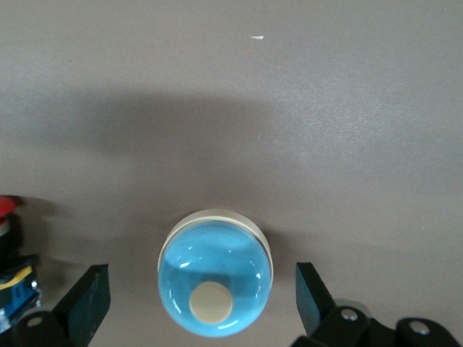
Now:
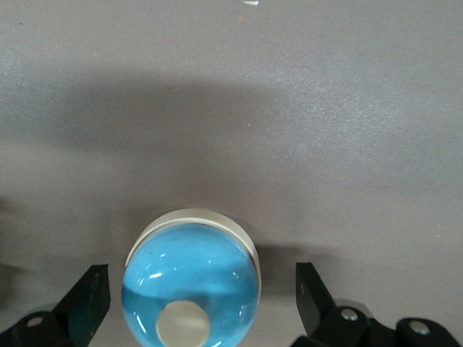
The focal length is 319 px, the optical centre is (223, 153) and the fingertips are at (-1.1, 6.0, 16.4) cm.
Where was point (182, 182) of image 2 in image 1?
[204, 187]
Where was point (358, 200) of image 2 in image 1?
[353, 198]
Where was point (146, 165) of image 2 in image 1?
[173, 173]
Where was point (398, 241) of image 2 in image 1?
[389, 232]
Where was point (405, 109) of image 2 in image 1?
[390, 120]
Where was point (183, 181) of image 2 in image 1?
[205, 186]
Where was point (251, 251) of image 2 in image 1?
[263, 243]
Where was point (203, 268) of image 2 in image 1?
[225, 257]
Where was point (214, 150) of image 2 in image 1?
[229, 159]
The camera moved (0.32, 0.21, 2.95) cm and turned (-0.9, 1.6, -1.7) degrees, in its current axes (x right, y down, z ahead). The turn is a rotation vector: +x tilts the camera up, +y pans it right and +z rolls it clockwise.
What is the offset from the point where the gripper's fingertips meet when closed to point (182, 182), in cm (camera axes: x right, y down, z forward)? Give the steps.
In image 1: (204, 187)
Lens distortion: small
With the camera's turn undone = (204, 187) rotated by (0.9, -1.6, 1.7) degrees = (194, 181)
Disparity in x = 194 − 182 = 12 px
Pixels from centre = 194 − 223 = -29 px
Depth = (focal length × move right − pixels from centre × move ahead) / disparity = (319 × 0.32 − (-29) × 2.95) / 12 = (102.08 − (-85.55)) / 12 = 187.63 / 12 = 15.6 cm
Right of the camera = (x − centre x) × depth / focal length = (182 − 223) × 15.6 / 319 = -2.0 cm
Down from the camera = (y − centre y) × depth / focal length = (182 − 153) × 15.6 / 319 = 1.4 cm
Offset = (right, down, depth) − fingertips = (-2.0, 1.4, 15.6) − (-1.1, 6.0, 16.4) = (-0.9, -4.6, -0.8) cm
Would closing now pinch that exact spot? no
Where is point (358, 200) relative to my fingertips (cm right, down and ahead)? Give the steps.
In image 1: (353, 198)
Lens distortion: small
With the camera's turn undone = (353, 198) rotated by (0.9, -1.6, 1.7) degrees = (341, 196)
Disparity in x = 341 − 358 = -17 px
Pixels from centre = 341 − 223 = 118 px
Depth = (focal length × move right − pixels from centre × move ahead) / disparity = (319 × 0.32 − 118 × 2.95) / (-17) = (102.08 − 348.1) / (-17) = -246.02 / (-17) = 14.5 cm
Right of the camera = (x − centre x) × depth / focal length = (358 − 223) × 14.5 / 319 = 6.1 cm
Down from the camera = (y − centre y) × depth / focal length = (200 − 153) × 14.5 / 319 = 2.1 cm
Offset = (right, down, depth) − fingertips = (6.1, 2.1, 14.5) − (-1.1, 6.0, 16.4) = (7.2, -3.9, -1.9) cm
Would closing now pinch that exact spot? no
